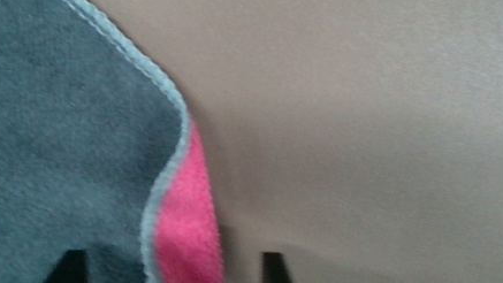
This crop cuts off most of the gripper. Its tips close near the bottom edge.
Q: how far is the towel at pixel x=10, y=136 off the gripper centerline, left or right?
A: left: 5.6 centimeters
